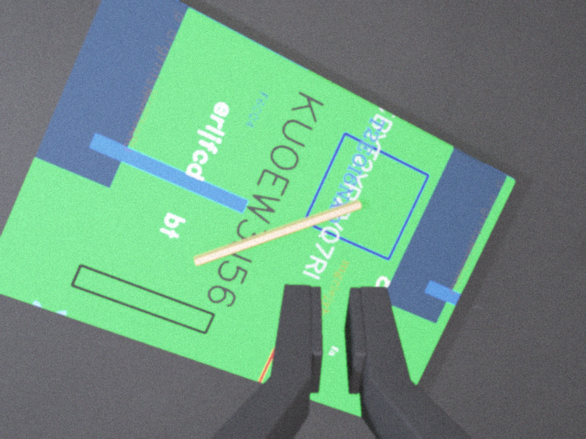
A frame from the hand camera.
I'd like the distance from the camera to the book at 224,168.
Around 212 mm
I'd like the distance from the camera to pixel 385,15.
Around 228 mm
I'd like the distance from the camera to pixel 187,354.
Around 221 mm
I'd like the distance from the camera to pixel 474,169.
Around 236 mm
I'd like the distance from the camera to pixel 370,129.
Around 222 mm
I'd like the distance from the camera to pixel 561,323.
Around 274 mm
